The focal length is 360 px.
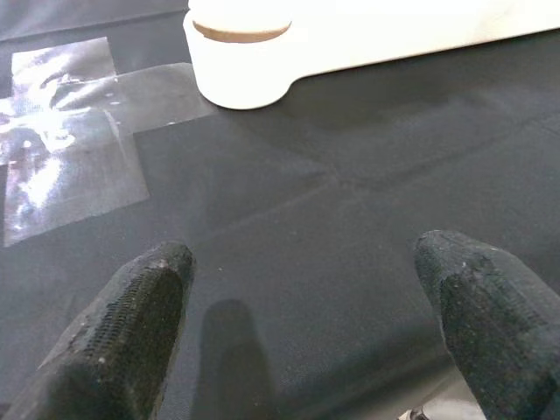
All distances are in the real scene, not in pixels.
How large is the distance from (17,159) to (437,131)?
9.12 inches

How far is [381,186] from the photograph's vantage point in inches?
7.36

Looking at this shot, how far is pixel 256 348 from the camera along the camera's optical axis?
0.133 m

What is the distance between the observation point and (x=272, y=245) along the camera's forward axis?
6.37 inches

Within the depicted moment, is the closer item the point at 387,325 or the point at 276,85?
the point at 387,325

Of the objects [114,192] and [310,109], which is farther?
[310,109]

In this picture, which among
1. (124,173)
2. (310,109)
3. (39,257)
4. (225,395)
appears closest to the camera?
(225,395)

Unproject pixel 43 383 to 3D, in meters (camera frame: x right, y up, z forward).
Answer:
(-0.036, -0.026, 0.055)

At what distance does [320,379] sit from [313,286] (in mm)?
36

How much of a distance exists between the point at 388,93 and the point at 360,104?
0.025 m

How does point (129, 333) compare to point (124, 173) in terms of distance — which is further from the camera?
point (124, 173)

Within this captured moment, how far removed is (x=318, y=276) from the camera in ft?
0.506

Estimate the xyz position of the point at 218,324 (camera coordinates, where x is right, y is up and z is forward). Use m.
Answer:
(-0.025, -0.042, 0.138)

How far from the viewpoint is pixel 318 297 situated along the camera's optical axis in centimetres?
14.8

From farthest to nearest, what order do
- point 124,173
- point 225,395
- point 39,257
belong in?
point 124,173
point 39,257
point 225,395

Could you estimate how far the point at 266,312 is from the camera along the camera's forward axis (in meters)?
0.142

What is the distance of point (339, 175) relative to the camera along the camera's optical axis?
0.190 meters

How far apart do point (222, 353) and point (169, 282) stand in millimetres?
61

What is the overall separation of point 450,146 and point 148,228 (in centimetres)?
17.1

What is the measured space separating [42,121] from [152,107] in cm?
6.0

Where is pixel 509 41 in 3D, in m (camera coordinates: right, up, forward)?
(0.181, 0.139, 0.287)

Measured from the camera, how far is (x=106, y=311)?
6.6cm

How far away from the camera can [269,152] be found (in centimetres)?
19.6
